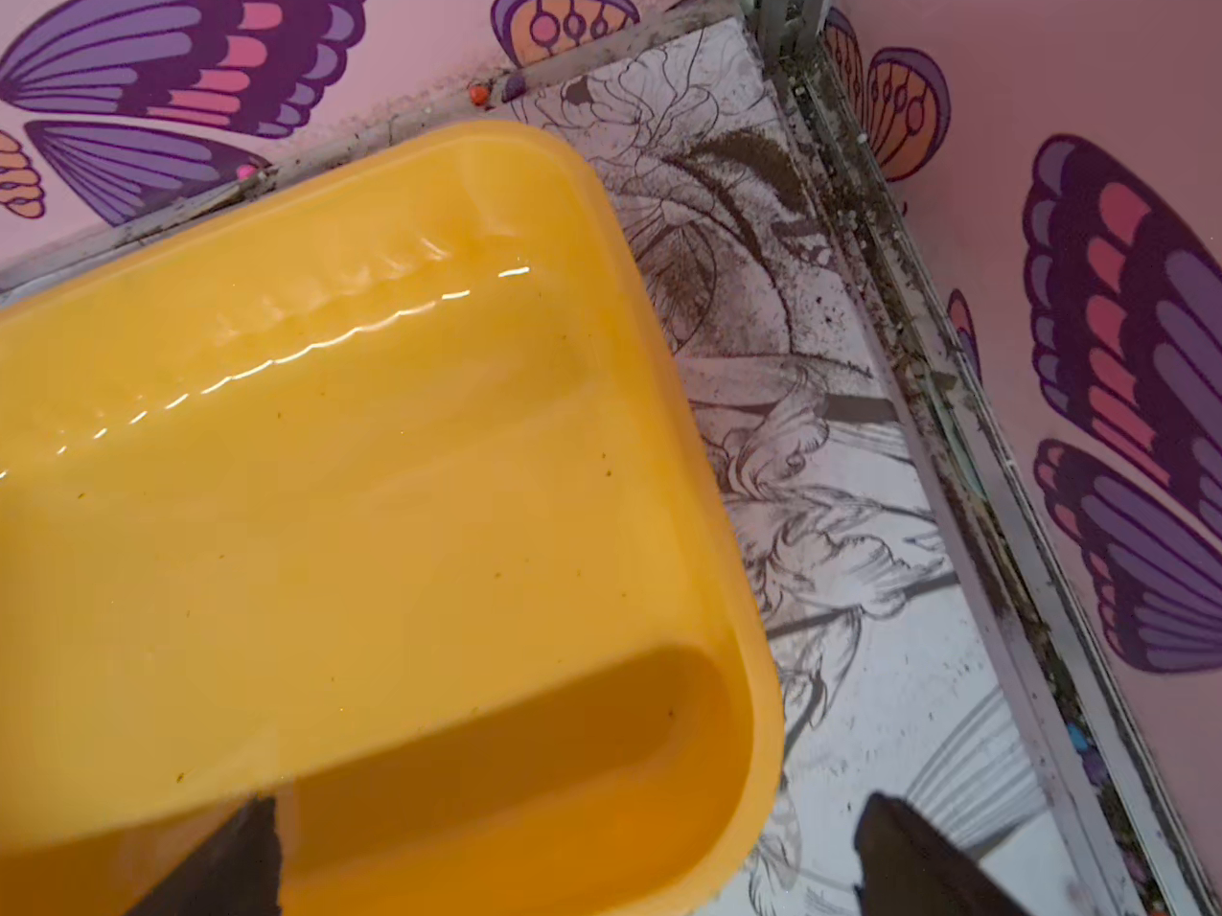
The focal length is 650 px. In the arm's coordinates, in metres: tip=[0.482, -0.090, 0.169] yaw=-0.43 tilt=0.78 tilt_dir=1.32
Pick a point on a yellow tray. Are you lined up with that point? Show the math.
Yellow tray: at (288, 517)
Where the gripper would land if it went straight down: (641, 750)
Error right in the image ≈ -0.153 m
Error up in the image ≈ 0.086 m
Image right, in the arm's axes = (cos(yaw), sin(yaw)) = (cos(-0.43), sin(-0.43)) = (0.909, -0.417)
Image up, in the arm's axes = (-sin(yaw), cos(yaw)) = (0.417, 0.909)
Move = error right * image right + error up * image up = -0.153 * (0.909, -0.417) + 0.086 * (0.417, 0.909) = (-0.103, 0.142) m
Target = tip + move = (0.482, -0.090) + (-0.103, 0.142) = (0.379, 0.052) m
Length of the move = sqrt((-0.103)^2 + 0.142^2) = 0.175 m
Lined up (within 0.02 m)? 0.175 >= 0.02, so no
